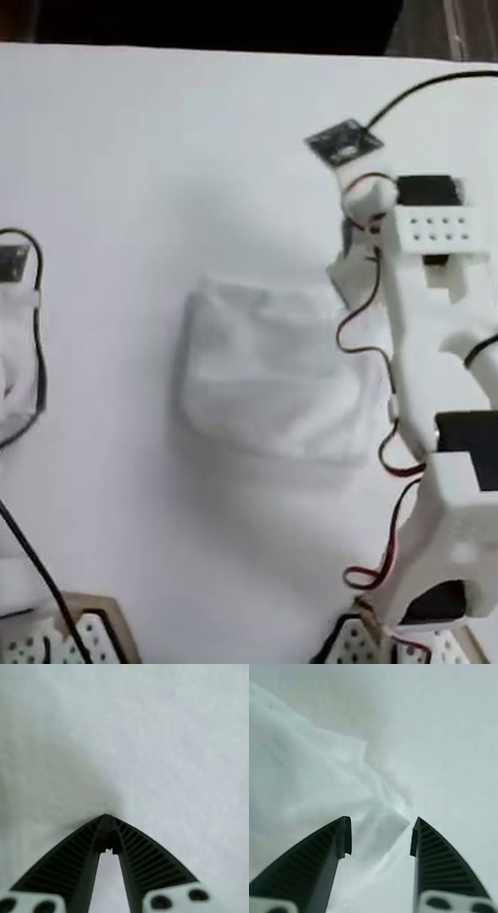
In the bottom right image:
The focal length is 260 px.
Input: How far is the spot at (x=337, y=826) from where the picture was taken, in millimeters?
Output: 124 millimeters
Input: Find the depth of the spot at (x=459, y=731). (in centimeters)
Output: 15.9 centimeters
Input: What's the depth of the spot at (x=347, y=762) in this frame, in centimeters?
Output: 15.9 centimeters
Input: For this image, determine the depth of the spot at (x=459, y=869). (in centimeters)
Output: 9.3 centimeters
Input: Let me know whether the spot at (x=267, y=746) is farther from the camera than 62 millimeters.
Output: Yes
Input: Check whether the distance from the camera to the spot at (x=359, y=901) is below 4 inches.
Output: No
